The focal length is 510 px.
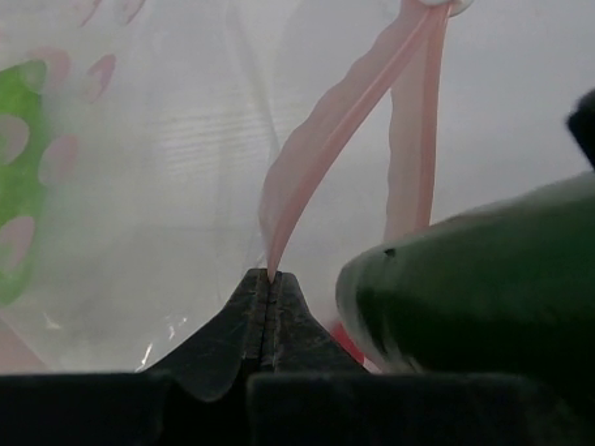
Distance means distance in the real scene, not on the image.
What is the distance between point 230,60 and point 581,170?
0.345m

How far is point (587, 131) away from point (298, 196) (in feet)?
0.971

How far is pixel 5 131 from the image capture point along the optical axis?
0.941 ft

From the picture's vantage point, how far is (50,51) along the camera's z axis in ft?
0.958

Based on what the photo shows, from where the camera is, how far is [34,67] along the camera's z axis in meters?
0.290

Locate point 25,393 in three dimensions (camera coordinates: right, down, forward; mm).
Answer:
(-18, 11, 34)

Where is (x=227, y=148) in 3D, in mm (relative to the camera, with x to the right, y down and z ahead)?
(-46, -49, 336)

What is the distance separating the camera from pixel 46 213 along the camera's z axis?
299 mm

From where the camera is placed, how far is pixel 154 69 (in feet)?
1.046

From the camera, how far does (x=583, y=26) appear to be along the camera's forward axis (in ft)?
1.538

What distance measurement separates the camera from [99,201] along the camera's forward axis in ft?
1.015

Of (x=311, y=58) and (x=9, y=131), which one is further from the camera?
(x=311, y=58)

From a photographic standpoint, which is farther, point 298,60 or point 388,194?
point 388,194

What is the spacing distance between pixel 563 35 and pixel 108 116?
15.66 inches

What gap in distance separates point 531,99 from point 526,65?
2.9cm

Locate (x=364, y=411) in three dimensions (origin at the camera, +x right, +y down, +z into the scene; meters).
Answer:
(0.004, 0.012, 0.033)

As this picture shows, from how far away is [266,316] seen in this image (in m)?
0.107

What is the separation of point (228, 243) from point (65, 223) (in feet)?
0.328

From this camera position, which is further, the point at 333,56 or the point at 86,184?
the point at 333,56

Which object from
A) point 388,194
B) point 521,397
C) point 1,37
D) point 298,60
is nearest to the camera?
point 521,397

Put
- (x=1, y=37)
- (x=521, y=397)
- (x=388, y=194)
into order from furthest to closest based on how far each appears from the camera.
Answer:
1. (x=388, y=194)
2. (x=1, y=37)
3. (x=521, y=397)

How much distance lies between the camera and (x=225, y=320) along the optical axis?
103 millimetres

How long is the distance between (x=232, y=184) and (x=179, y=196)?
3.6 centimetres
